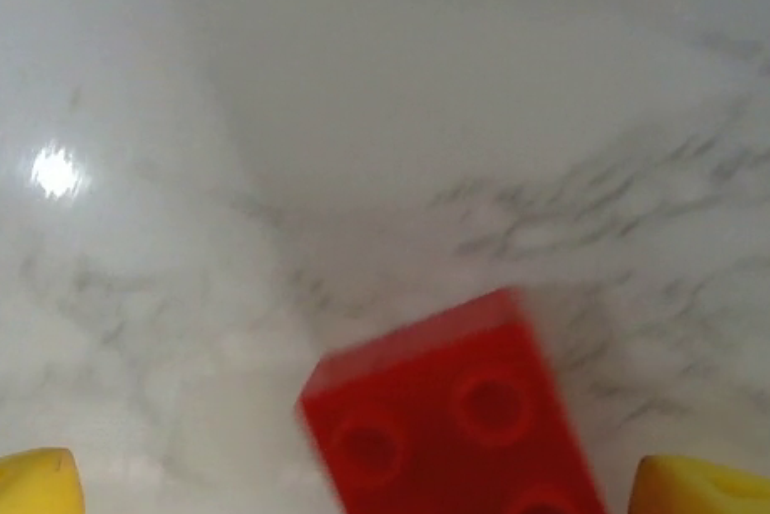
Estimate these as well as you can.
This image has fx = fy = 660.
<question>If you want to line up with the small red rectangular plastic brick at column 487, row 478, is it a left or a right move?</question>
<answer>right</answer>
